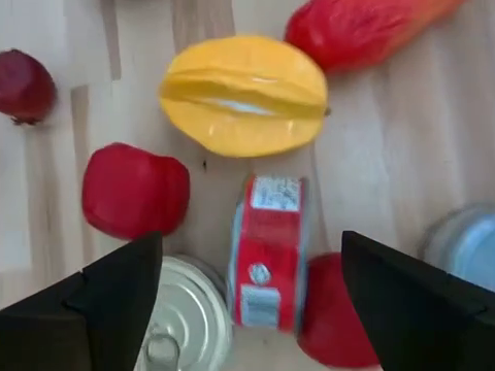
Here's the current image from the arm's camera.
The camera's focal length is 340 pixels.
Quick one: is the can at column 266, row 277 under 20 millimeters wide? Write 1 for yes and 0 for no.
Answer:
0
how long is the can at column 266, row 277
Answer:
71 millimeters.
